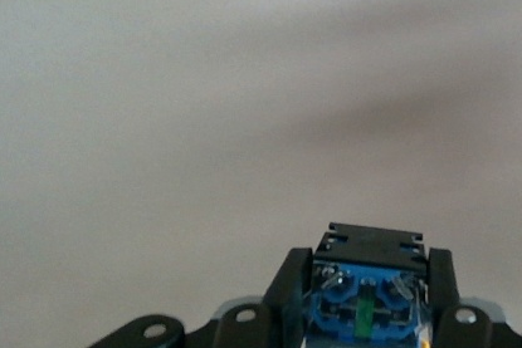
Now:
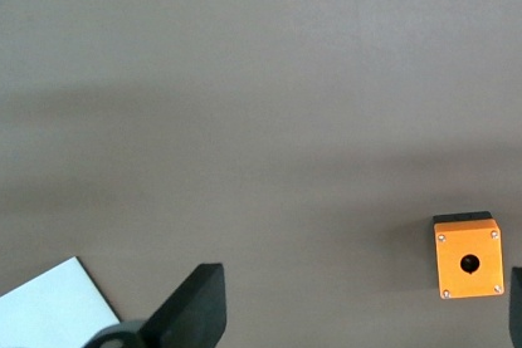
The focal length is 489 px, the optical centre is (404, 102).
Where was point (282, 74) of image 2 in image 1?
[395, 109]
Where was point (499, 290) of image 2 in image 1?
out of view
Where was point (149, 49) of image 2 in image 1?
[196, 103]
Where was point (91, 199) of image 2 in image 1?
[164, 303]
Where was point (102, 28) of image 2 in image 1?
[122, 83]
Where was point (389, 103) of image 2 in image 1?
out of view
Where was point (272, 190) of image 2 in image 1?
hidden
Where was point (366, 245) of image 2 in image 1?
out of view
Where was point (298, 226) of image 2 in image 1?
hidden
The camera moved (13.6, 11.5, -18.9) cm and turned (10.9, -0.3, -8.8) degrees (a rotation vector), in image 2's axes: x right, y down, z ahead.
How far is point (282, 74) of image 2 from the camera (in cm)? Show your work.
Same point in image 1: (395, 109)
Lens distortion: small
With the camera's turn undone = (395, 109) rotated by (-10.9, 0.3, 8.8) degrees = (389, 202)
Disparity in y = 202 - 74 = 128 px
Pixels from centre = 202 - 102 = 100 px
Depth = (focal length * move down - pixels from centre * move ahead) / disparity = (489 * 11.5 - 100 * (-18.9)) / 128 = (5623.5 - (-1890)) / 128 = 7513.5 / 128 = 58.7 cm
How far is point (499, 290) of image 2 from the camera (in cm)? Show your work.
Same point in image 1: out of view, so can't triangulate
Depth ~ 54.6 cm
